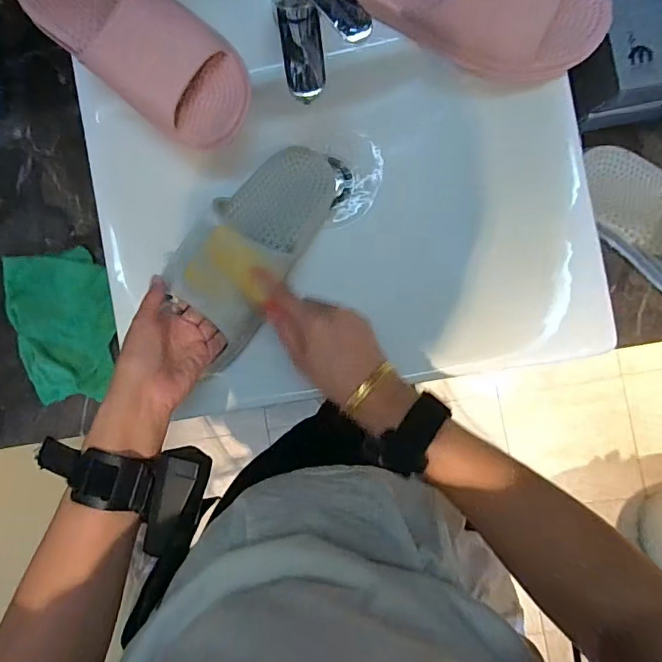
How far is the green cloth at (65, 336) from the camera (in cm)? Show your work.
Edge pixels: (58, 253), (58, 402)
Physical span ~ 18.9 cm
Span in pixels = 402 - 253 = 149 px
Focal length ~ 480 px
Distance = focal length * physical span / span in pixels = 480 * 18.9 / 149 = 60.9 cm
